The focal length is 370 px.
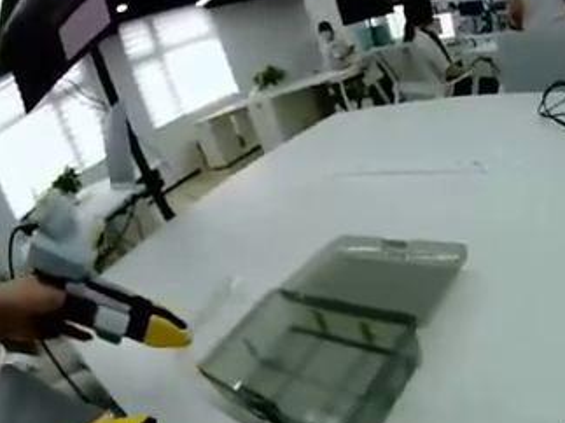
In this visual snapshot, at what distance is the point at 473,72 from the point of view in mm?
2060

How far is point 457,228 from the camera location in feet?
1.371

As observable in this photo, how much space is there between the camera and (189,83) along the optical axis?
5152 mm

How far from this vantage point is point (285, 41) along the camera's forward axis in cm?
607.5

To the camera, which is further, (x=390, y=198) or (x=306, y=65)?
(x=306, y=65)

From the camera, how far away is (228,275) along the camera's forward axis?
21.44 inches

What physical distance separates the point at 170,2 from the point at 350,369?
5.886 meters

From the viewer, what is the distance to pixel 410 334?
0.810 feet

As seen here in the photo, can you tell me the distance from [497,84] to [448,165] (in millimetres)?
2026

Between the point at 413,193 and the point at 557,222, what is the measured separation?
0.237m

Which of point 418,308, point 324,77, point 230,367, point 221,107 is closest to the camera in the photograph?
point 418,308

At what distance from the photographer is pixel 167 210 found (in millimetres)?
1157

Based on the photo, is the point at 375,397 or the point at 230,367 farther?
the point at 230,367

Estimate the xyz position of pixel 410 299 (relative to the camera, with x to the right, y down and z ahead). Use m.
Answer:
(0.109, 0.076, 0.299)

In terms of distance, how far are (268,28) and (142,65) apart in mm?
2264

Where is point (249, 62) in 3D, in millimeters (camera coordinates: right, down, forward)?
(-621, -2410, 5667)

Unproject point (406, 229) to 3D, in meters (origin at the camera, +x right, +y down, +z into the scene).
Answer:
(0.159, 0.022, 0.459)

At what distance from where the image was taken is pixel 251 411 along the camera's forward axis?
0.286 m

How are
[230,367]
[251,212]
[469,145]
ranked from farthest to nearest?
[251,212] → [469,145] → [230,367]

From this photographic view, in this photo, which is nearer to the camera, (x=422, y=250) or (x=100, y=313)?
(x=100, y=313)

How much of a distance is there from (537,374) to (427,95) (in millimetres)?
2206

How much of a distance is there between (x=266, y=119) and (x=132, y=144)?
3.115m

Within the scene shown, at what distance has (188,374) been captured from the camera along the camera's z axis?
0.375m
